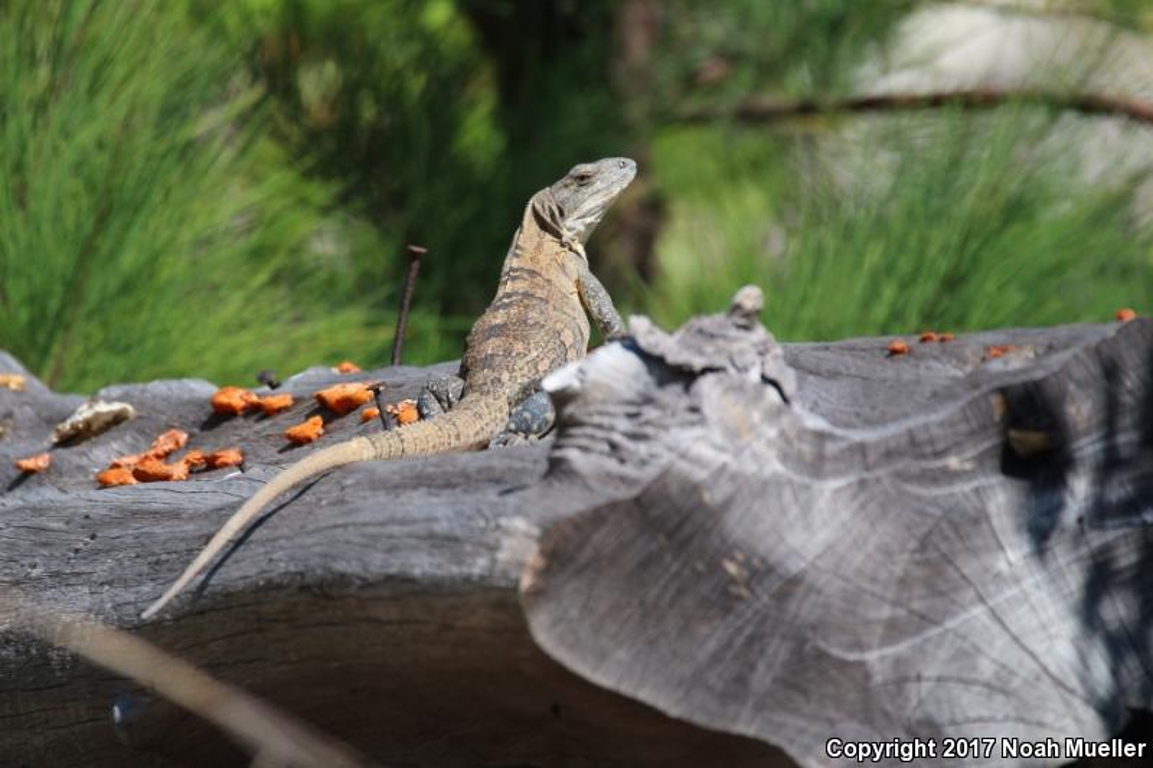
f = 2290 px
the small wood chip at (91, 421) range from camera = 1.9 m.
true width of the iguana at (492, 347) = 0.1 m.
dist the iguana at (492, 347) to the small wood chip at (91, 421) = 0.4 m.
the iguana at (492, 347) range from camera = 1.8 m.
